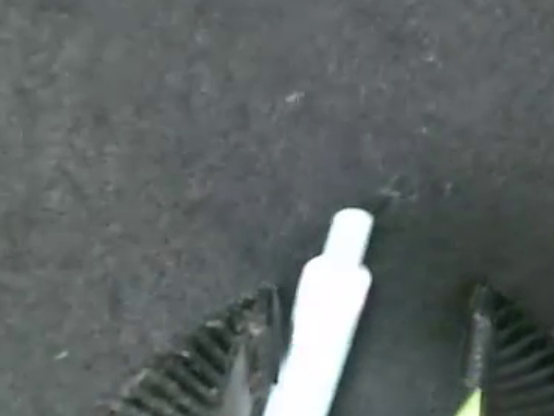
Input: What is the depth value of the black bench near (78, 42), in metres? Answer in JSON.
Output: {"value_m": 0.109}
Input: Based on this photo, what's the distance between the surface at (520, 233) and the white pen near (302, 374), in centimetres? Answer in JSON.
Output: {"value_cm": 4.6}
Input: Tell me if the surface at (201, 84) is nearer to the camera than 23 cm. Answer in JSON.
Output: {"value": true}
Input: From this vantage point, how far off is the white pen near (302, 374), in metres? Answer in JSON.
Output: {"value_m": 0.123}
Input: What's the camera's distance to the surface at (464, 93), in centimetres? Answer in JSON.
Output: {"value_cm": 10.8}
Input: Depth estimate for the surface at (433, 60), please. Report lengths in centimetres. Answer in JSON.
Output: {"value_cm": 10.6}
